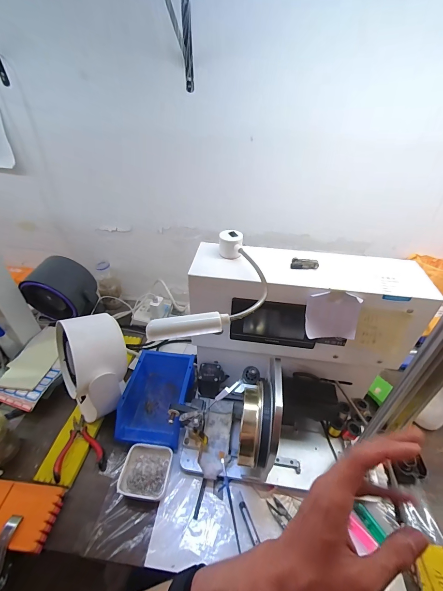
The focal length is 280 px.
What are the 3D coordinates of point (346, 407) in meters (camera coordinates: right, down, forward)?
(0.255, 0.229, 0.565)

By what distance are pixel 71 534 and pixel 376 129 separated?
91.8 cm

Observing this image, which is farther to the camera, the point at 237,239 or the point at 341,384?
the point at 341,384

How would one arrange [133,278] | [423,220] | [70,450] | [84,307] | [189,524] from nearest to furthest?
[189,524] → [70,450] → [423,220] → [84,307] → [133,278]

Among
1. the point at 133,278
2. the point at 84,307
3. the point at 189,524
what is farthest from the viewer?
the point at 133,278

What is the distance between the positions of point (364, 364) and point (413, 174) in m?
0.43

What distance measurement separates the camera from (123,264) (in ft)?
2.73

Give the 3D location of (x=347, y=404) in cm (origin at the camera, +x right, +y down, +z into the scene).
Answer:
(25.7, 22.2, 56.2)

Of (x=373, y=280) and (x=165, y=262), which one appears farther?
(x=165, y=262)

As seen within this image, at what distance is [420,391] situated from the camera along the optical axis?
35.4cm

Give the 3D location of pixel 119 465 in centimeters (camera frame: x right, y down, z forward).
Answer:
(-18.8, 31.4, 50.8)

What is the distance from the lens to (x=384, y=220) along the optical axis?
2.167 ft

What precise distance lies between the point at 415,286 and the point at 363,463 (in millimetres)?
275

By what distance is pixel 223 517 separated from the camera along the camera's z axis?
45.6cm

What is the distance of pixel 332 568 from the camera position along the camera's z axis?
197 millimetres

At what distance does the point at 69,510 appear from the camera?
0.46 metres

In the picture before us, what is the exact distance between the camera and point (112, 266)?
2.706 ft

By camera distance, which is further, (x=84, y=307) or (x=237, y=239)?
(x=84, y=307)

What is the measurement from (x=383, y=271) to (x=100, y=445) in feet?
1.95

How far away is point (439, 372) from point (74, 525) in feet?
1.92

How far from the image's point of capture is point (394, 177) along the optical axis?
0.61 meters

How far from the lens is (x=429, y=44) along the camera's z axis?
479 mm

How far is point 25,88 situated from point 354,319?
816 millimetres
